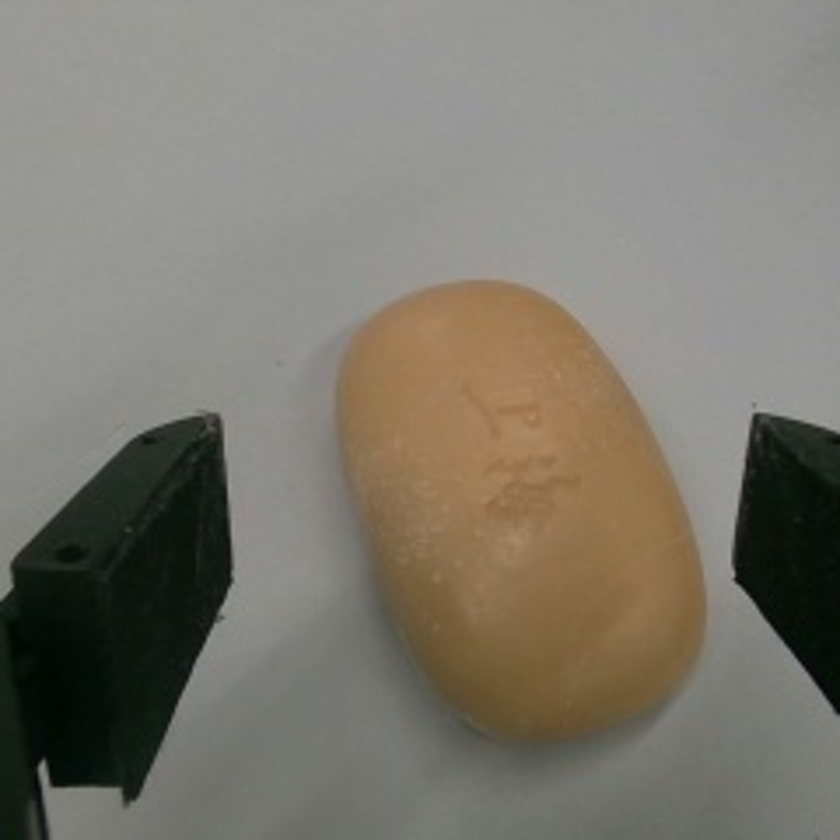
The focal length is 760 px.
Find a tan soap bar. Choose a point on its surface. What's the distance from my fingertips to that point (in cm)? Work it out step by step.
Where the fingertips would meet: pixel (467, 470), depth ~ 11.4 cm
Tan soap bar: pixel (509, 474), depth ~ 13.2 cm
Forward = object depth - fingertip depth = 13.2 - 11.4 = 1.8 cm
Right of the fingertips ~ 0.9 cm
Down from the fingertips ~ 0.2 cm
Distance = sqrt(forward**2 + right**2 + down**2) = sqrt(1.8**2 + 0.9**2 + 0.2**2) = 2.0 cm
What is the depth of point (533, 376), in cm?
14.4
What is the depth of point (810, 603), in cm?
8.5
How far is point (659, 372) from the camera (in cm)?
17.3
